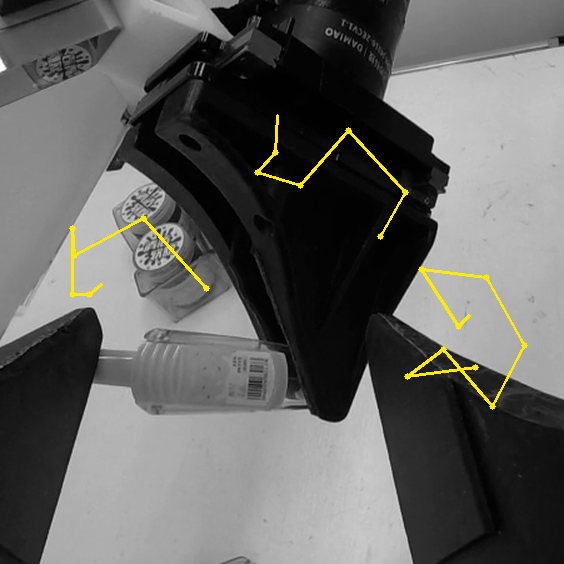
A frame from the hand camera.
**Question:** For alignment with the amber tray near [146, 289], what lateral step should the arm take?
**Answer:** 9.8 centimetres left

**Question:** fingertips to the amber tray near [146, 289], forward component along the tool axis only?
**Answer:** Roughly 21.4 centimetres

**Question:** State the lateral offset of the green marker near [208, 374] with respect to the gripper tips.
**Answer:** 0.7 centimetres left

